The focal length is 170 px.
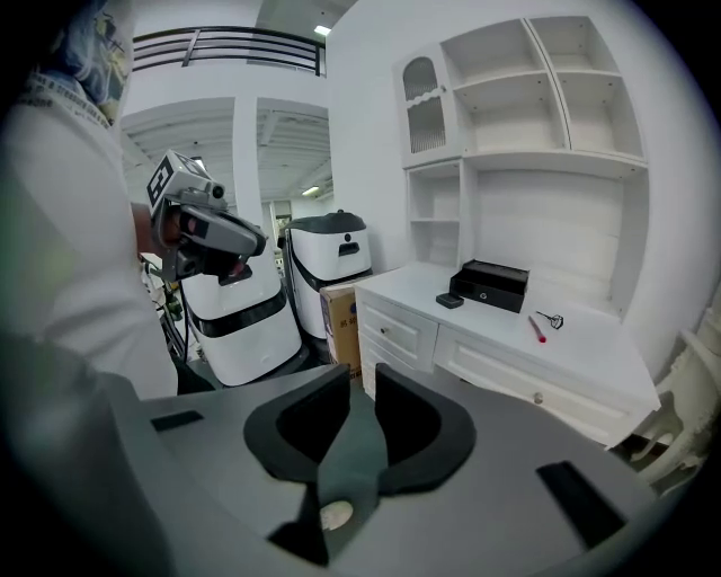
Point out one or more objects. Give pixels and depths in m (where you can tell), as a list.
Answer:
- pencil (536, 330)
- box (491, 284)
- compact (451, 299): 0.484 m

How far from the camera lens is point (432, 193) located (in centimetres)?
87.1

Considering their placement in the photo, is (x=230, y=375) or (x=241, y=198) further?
(x=241, y=198)

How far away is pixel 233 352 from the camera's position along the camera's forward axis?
72.9 cm

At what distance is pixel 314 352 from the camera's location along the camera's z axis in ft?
4.00

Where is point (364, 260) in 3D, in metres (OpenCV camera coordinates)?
(0.011, -0.170, 1.208)

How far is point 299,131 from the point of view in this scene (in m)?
2.06

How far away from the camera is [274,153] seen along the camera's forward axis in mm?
2605

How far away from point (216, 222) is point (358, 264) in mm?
1039

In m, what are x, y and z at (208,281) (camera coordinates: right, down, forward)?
(-0.693, -0.016, 0.613)

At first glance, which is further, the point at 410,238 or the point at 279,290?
the point at 279,290

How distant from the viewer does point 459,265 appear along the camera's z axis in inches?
26.86

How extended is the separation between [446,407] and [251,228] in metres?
0.24

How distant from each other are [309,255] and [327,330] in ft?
1.55

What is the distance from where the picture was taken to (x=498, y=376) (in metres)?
0.32

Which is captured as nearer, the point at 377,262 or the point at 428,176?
the point at 428,176

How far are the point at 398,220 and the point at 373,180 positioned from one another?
1.325 ft

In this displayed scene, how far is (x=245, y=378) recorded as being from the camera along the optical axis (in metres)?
0.79
